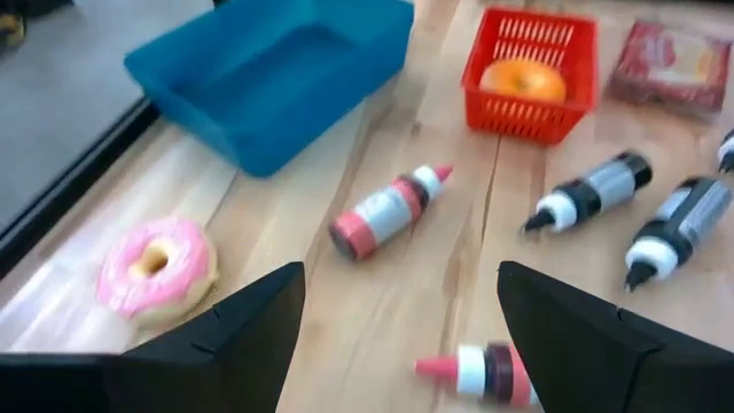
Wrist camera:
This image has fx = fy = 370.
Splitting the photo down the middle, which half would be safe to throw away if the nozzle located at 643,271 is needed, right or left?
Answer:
left
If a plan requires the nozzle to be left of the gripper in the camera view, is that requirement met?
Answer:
no
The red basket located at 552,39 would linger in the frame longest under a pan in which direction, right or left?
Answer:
right
